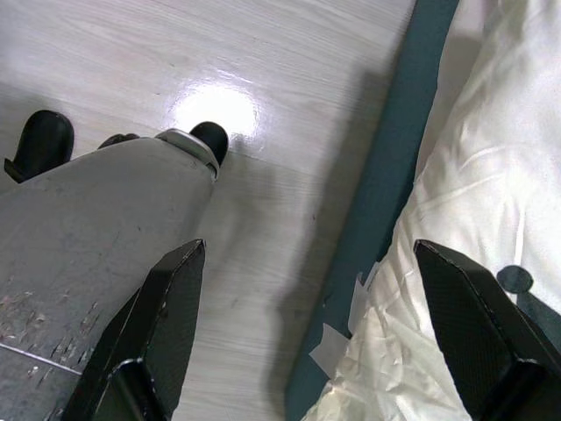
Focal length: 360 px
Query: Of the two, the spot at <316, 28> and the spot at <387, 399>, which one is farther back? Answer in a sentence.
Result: Of the spot at <316, 28> and the spot at <387, 399>, the more remote from the camera is the spot at <316, 28>.
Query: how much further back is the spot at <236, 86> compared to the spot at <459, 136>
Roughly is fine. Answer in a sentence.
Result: The range offset of the spot at <236, 86> beyond the spot at <459, 136> is 34 centimeters.
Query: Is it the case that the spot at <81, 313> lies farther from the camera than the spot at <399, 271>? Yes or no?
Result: no
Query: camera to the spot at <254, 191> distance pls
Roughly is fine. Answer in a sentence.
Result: The spot at <254, 191> has a depth from the camera of 63 centimeters.
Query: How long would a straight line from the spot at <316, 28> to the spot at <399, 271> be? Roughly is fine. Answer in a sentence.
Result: Between the spot at <316, 28> and the spot at <399, 271>, the distance is 44 centimeters.
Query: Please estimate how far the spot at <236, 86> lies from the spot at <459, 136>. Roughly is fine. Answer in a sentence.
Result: The distance of the spot at <236, 86> from the spot at <459, 136> is about 42 centimeters.
